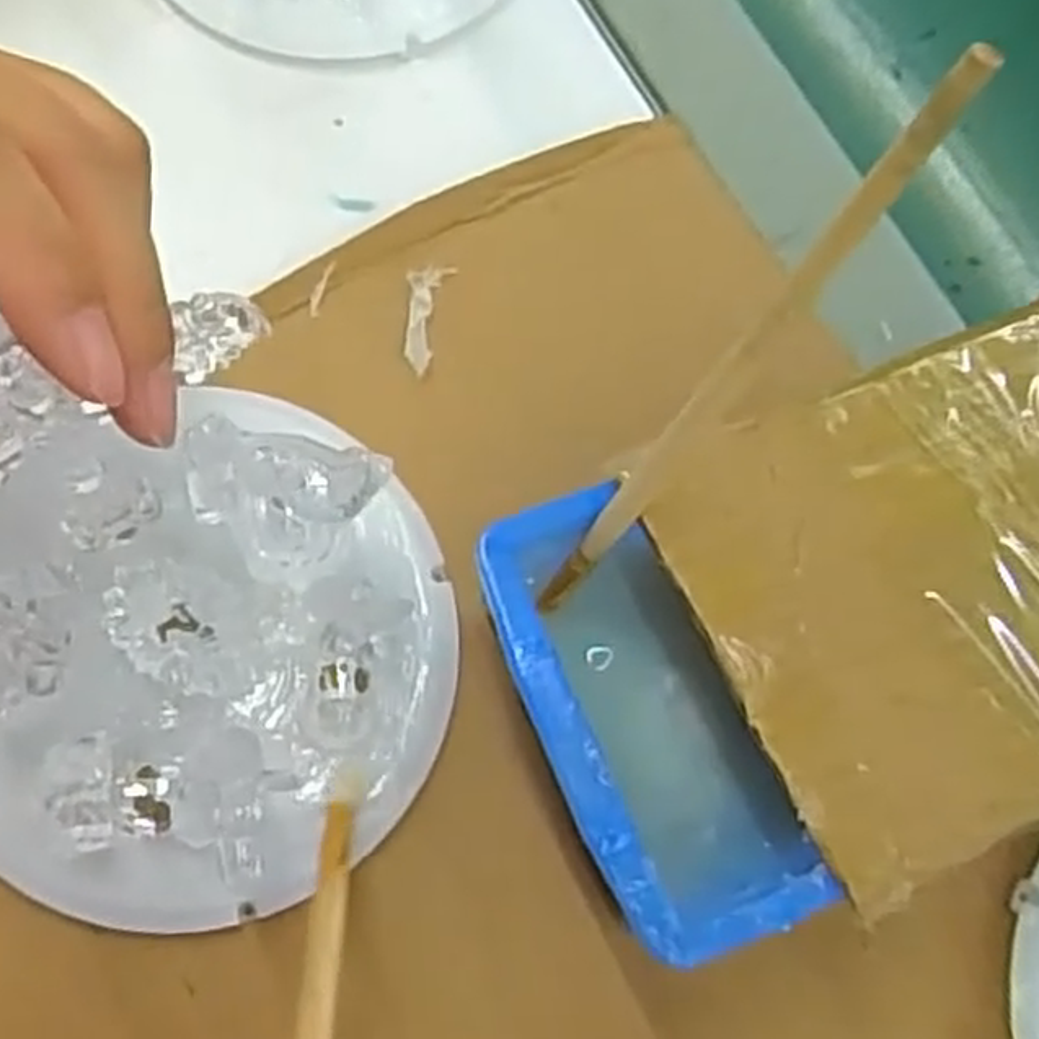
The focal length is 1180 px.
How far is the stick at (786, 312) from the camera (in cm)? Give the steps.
Opposite edges: (996, 48), (547, 608)
Real size: about 13.3 cm
Size in pixels = sqrt((996 - 547)^2 + (608 - 48)^2) = 718 px
Distance from the camera = focal length * real size / size in pixels = 1180 * 13.3 / 718 = 21.9 cm
